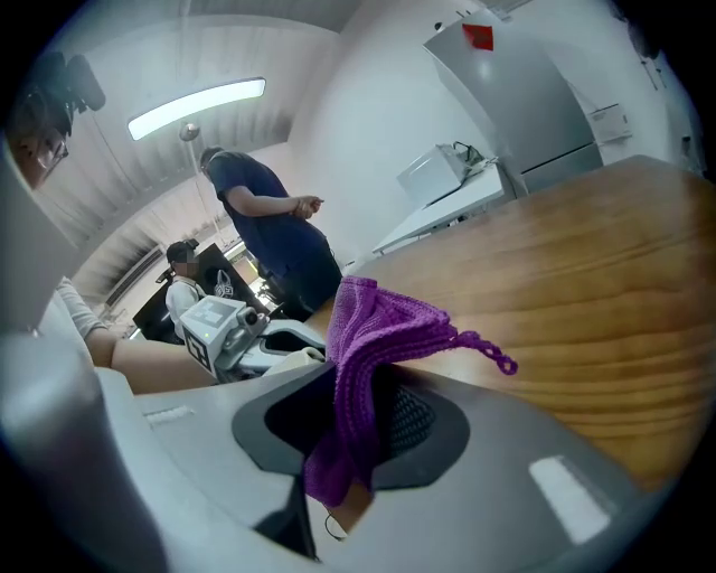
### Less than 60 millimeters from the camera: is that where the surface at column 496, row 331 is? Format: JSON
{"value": false}

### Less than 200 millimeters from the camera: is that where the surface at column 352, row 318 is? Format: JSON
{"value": true}

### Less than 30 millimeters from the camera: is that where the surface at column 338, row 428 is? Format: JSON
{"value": false}

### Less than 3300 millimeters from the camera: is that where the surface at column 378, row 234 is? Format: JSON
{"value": true}

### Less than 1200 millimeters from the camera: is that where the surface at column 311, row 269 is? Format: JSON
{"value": true}

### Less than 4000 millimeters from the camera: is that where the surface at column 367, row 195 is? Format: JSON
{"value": true}

